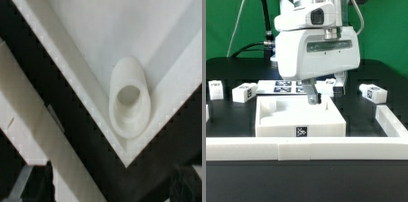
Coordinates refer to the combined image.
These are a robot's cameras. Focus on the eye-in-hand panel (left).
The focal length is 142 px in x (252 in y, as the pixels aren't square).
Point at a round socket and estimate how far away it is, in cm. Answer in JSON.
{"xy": [129, 106], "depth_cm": 13.4}
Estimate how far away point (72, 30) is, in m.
0.123
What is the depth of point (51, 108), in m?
0.152
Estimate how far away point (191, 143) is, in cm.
15.3
